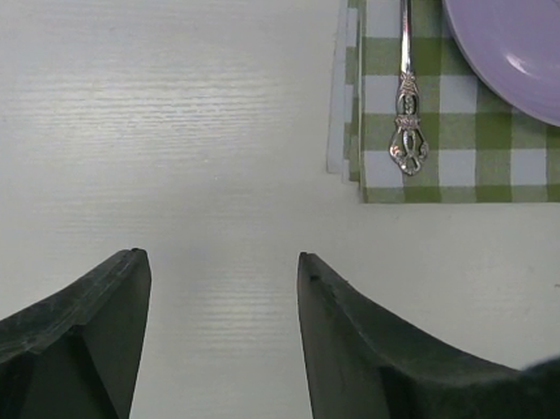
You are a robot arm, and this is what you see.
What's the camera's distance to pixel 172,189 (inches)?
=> The depth is 12.4 in.
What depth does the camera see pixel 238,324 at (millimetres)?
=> Estimated at 331 mm.
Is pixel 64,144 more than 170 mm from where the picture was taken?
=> Yes.
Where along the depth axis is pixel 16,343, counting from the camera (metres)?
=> Pixel 16,343 sits about 0.076 m away.
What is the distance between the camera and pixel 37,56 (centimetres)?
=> Looks like 29.5 cm.
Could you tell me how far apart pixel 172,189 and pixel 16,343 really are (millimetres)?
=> That's roughly 243 mm.
